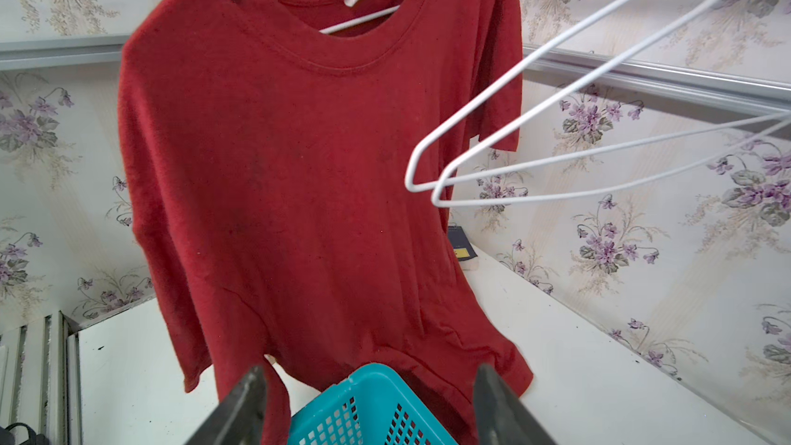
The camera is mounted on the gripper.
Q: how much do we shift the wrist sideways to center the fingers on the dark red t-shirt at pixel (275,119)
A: Left 7.0cm
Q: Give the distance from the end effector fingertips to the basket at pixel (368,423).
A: 34.4cm
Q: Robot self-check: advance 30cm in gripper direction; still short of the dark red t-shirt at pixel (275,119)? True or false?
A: False
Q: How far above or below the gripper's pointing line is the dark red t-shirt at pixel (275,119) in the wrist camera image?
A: Up 3.5cm
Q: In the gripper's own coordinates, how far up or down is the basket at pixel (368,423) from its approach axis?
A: Down 30.2cm
